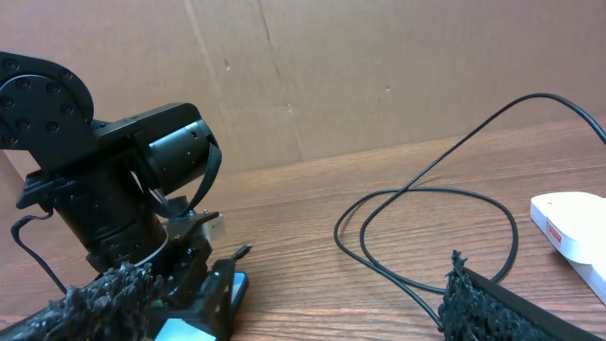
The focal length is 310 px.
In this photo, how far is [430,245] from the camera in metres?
0.35

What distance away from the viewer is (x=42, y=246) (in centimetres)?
62.8

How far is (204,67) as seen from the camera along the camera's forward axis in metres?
0.62

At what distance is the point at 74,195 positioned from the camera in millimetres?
219

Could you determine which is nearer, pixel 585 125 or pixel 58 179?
pixel 58 179

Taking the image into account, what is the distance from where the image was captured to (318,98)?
0.60 m

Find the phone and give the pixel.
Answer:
(237, 283)

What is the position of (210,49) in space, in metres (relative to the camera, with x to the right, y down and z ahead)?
(-0.176, -0.235, 0.601)

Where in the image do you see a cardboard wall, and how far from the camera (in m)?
[330,65], 0.569 m

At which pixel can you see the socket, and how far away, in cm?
[573, 223], 25.8 cm

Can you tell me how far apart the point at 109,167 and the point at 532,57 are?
2.018ft

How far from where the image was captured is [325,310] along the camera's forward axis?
1.016ft

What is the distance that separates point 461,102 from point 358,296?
1.358 feet

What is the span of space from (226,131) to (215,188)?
12.6cm

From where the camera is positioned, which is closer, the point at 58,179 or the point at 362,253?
the point at 58,179

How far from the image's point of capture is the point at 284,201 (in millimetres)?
527

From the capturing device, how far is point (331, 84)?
584 mm

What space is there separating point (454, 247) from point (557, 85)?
1.255ft

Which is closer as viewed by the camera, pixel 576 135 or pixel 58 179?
pixel 58 179

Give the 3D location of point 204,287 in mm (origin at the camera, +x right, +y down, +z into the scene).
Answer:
(-84, 104, 269)
